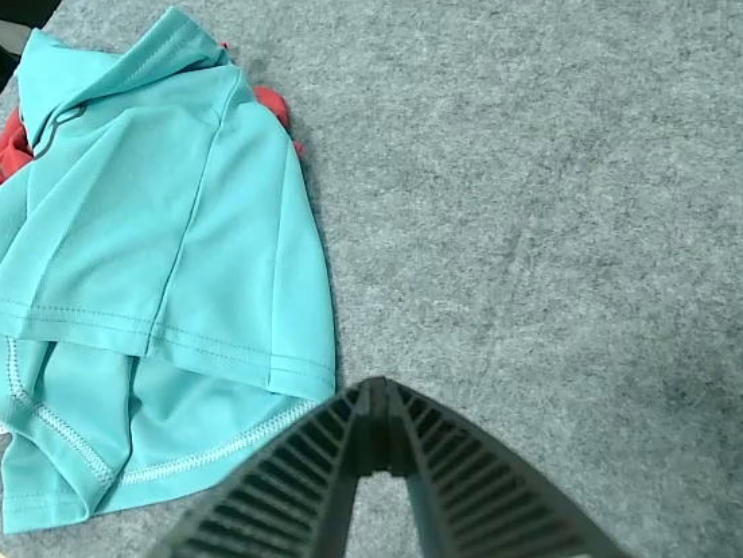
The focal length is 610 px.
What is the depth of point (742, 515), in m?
0.235
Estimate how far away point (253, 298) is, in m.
0.307
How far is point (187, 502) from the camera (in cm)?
29.0
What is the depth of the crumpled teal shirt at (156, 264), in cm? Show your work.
Physical span ≈ 22.5 cm
Endpoints: (139, 39), (175, 497)
Apparent span = √((175 − 139)² + (497 − 39)²) = 459 px
Depth = focal length × physical span / apparent span = 610 × 22.5 / 459 = 29.9 cm
